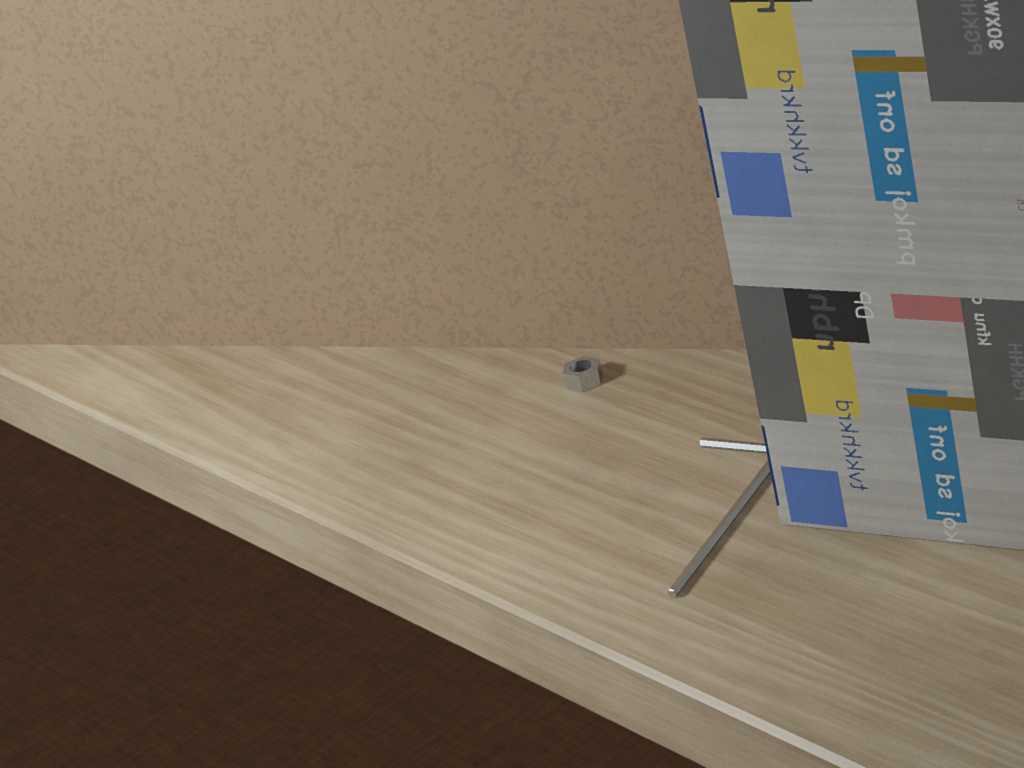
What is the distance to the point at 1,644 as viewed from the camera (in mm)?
2562

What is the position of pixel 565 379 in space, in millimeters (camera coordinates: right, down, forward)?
(19, -2, 908)

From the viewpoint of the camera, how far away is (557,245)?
91.5 centimetres

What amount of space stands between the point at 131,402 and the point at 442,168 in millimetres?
160

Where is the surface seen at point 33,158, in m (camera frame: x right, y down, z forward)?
(-0.187, -0.088, 0.989)

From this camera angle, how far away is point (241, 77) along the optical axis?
93.0cm

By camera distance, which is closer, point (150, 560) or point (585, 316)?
point (585, 316)

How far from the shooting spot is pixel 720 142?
736mm

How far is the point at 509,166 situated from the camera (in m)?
0.91

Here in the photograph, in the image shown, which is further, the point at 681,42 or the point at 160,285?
the point at 160,285

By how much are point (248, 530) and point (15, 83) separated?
0.20 metres

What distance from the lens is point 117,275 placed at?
100.4cm

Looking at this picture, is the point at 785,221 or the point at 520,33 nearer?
the point at 785,221

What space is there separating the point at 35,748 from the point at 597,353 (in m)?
1.57

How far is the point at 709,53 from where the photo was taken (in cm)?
72.2

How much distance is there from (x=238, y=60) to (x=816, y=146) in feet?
0.93

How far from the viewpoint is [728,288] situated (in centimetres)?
89.7
